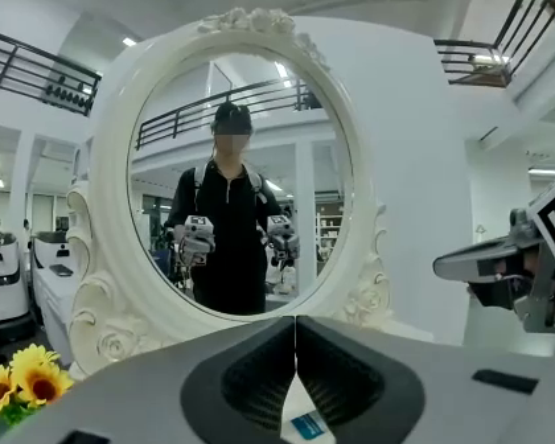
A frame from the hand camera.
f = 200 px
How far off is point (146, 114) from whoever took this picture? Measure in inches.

11.5in.

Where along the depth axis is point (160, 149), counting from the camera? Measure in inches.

151.7in.

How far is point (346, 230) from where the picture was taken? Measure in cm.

44.3cm.

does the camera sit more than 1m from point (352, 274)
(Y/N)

N.

